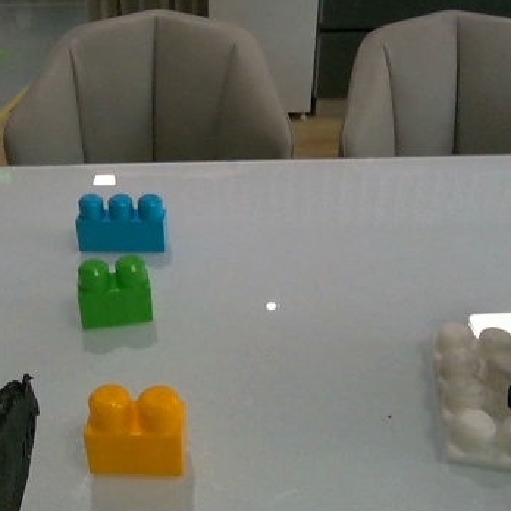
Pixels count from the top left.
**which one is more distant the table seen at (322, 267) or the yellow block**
the table

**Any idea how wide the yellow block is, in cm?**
6.4 cm

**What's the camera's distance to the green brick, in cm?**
51.2 cm

